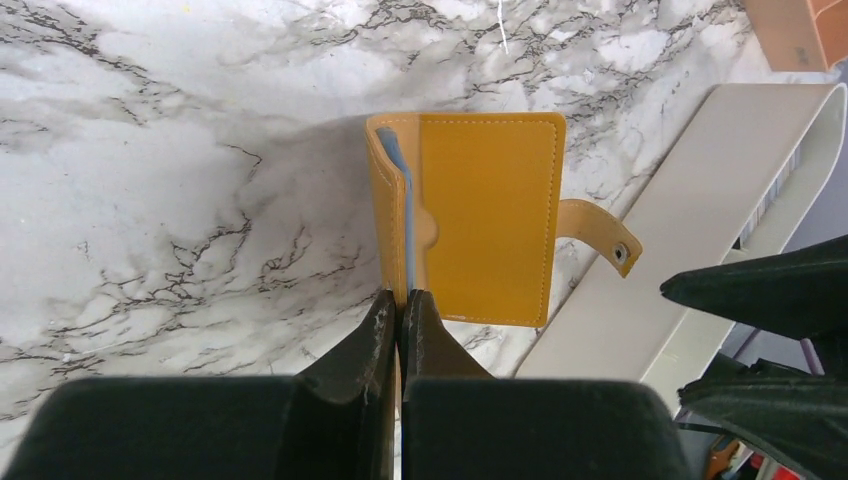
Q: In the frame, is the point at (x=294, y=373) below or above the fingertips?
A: Below
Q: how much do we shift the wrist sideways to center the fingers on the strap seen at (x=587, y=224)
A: Right 3 inches
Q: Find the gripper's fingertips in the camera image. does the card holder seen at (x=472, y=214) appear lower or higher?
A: Higher
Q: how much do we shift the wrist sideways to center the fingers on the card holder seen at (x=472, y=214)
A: Right 1 inch
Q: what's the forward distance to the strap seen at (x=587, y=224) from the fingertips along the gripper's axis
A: 2 inches
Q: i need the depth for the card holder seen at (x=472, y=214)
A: 7 inches
